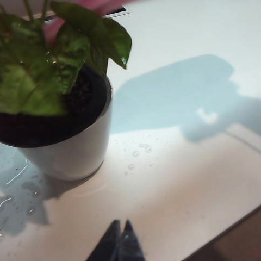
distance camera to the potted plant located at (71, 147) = 256 millimetres
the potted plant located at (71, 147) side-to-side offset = 70 millimetres left
